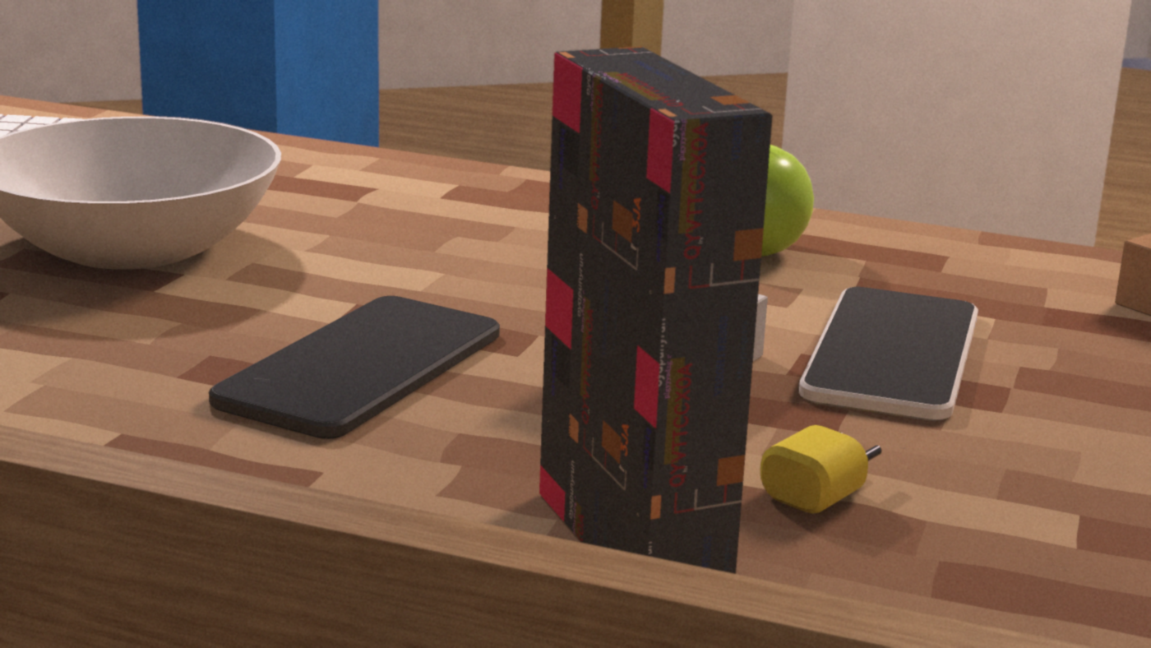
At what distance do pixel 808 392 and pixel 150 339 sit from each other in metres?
0.33

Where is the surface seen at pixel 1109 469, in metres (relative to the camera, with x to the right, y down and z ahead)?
(0.237, 0.064, 0.795)

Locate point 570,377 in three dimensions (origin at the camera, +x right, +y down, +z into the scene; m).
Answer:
(-0.002, 0.021, 0.704)

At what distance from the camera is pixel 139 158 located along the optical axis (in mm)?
1074

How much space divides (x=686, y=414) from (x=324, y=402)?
230 mm

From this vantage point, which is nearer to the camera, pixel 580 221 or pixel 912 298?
pixel 580 221

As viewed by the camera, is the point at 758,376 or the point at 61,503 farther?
the point at 758,376

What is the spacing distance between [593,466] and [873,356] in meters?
0.24

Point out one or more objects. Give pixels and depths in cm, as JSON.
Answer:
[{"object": "box", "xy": [650, 304], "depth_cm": 62.7}, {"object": "phone", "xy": [353, 367], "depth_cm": 84.9}]

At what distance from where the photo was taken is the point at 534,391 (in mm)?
851

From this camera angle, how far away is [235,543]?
50.3 cm

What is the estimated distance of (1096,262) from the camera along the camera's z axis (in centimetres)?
105.7

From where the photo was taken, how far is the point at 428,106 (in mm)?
4542

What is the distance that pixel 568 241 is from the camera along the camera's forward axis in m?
0.69

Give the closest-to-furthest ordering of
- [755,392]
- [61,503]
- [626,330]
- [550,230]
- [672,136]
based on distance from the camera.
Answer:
1. [61,503]
2. [672,136]
3. [626,330]
4. [550,230]
5. [755,392]

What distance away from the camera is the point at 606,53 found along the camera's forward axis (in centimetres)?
68.2

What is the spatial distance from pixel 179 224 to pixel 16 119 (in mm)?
308

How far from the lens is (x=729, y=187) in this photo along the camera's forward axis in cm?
61.1
